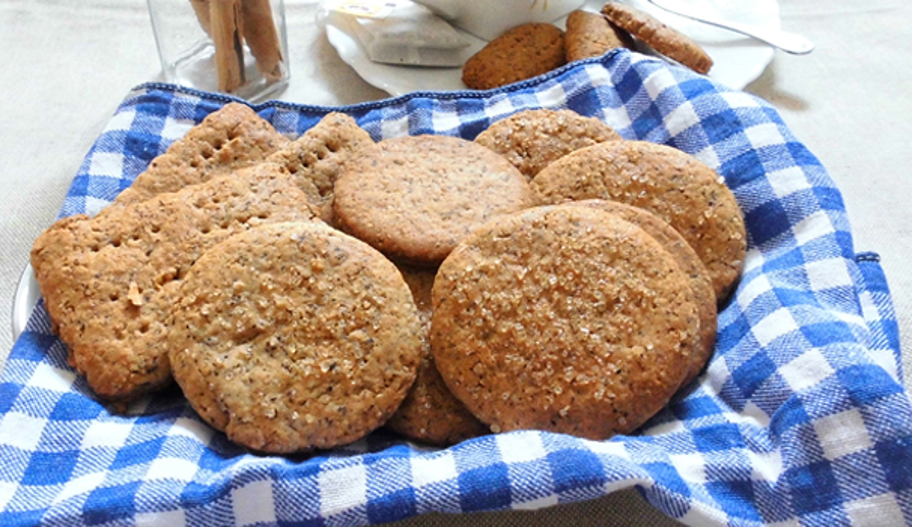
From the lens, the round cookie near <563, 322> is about 29.1 centimeters away.
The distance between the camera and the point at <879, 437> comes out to 26.1 centimeters.
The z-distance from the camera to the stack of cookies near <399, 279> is 30.3 centimeters.
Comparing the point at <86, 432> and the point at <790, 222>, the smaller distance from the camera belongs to the point at <86, 432>.
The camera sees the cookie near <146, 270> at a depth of 30.6 centimeters.
